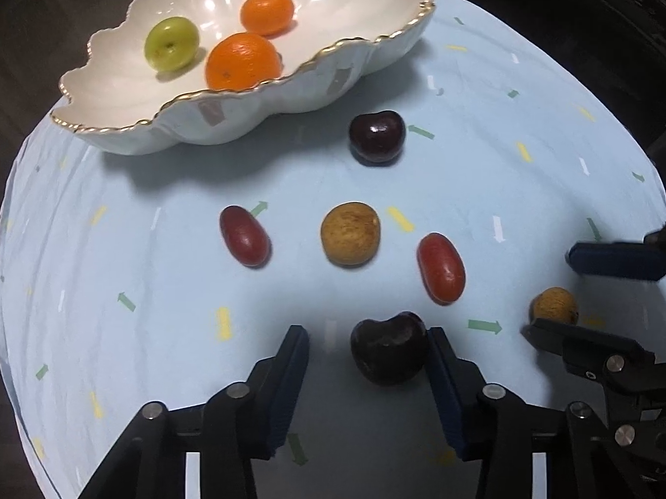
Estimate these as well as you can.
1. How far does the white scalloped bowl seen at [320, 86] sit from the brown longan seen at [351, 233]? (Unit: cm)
About 6.7 cm.
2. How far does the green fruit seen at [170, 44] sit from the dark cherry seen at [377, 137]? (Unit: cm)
About 18.4 cm.
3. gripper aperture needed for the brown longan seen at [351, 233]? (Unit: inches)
Around 1.0 in, I'd say.
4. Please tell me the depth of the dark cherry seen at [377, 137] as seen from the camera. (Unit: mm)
That's 142 mm.
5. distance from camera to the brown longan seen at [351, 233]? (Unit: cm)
It's about 12.0 cm away.
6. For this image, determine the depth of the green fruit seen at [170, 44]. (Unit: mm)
Its depth is about 150 mm.
